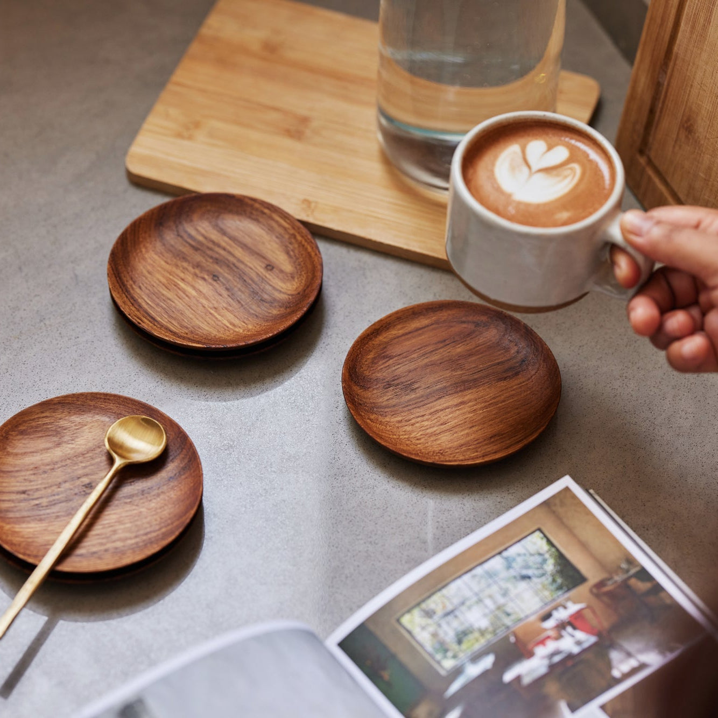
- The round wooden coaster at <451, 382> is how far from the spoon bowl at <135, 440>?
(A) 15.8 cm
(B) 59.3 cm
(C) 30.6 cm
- (A)
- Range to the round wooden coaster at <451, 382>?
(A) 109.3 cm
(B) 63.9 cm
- (B)
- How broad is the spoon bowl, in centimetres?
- 2.9 cm
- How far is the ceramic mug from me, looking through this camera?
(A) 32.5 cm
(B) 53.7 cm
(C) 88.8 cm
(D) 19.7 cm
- (B)
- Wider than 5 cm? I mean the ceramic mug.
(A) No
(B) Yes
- (B)
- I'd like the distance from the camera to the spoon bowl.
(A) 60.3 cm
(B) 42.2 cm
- (A)
